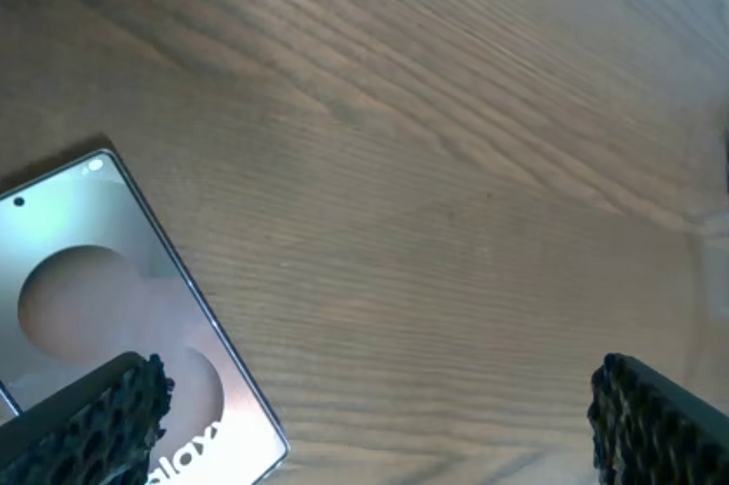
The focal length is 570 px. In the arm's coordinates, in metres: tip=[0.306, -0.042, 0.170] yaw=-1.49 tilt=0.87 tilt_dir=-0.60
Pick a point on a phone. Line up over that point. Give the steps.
Phone: at (80, 306)
Spot straight below the gripper: (122, 324)
Offset right in the image ≈ -0.016 m
Offset up in the image ≈ 0.007 m
Image right, in the arm's axes = (cos(yaw), sin(yaw)) = (cos(-1.49), sin(-1.49)) = (0.081, -0.997)
Image up, in the arm's axes = (-sin(yaw), cos(yaw)) = (0.997, 0.081)
Move = offset right · image right + offset up · image up = -0.016 · (0.081, -0.997) + 0.007 · (0.997, 0.081) = (0.006, 0.017) m
Goal = tip + move = (0.306, -0.042) + (0.006, 0.017) = (0.312, -0.025) m
Length of the move = √(0.006² + 0.017²) = 0.018 m
Already lined up (within 0.02 m)? 0.018 < 0.02, so yes
